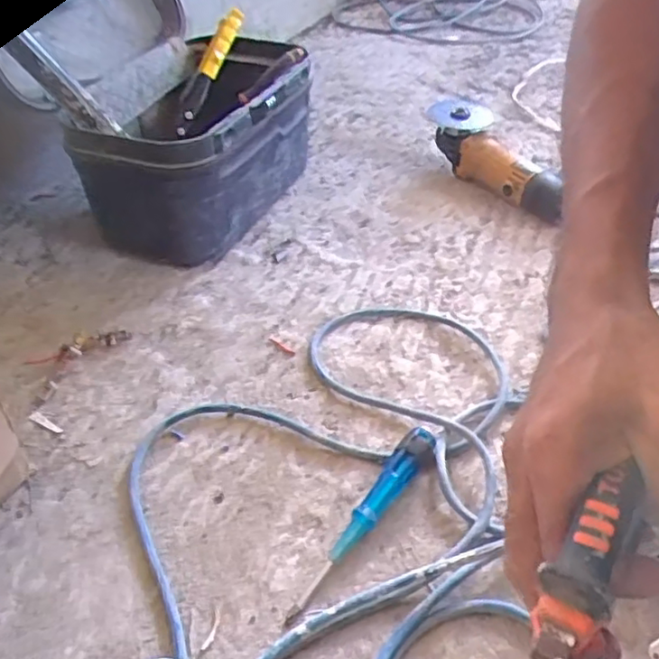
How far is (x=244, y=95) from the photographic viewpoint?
827 millimetres

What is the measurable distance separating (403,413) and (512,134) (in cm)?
62.7

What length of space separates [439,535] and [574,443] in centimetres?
30.4

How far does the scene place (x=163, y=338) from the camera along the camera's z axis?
2.272 ft

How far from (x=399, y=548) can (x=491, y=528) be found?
3.07 inches

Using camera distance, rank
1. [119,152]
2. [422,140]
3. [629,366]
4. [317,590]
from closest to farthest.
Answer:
1. [629,366]
2. [317,590]
3. [119,152]
4. [422,140]

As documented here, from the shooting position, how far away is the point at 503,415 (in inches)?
23.88

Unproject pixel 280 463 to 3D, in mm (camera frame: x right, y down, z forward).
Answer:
(-45, 122, 576)

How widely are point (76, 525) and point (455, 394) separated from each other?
0.37m

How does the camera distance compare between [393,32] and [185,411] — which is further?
[393,32]

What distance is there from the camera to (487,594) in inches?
19.20

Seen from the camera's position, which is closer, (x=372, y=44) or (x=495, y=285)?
(x=495, y=285)

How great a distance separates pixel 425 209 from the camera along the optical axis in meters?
0.89

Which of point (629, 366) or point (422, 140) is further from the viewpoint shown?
point (422, 140)

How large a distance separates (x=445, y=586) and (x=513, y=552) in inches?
8.99

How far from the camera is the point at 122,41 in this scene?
2.777ft

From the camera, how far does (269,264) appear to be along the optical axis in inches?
31.10

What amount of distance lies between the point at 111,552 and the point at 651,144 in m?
0.47

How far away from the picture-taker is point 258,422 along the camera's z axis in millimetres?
607

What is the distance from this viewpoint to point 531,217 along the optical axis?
0.86 meters

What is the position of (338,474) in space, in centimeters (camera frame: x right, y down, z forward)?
(0.8, 13.0, 56.6)

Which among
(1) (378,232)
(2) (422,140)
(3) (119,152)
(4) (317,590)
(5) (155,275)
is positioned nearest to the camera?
(4) (317,590)

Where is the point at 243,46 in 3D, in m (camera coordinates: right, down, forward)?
(-0.115, -0.377, 0.842)
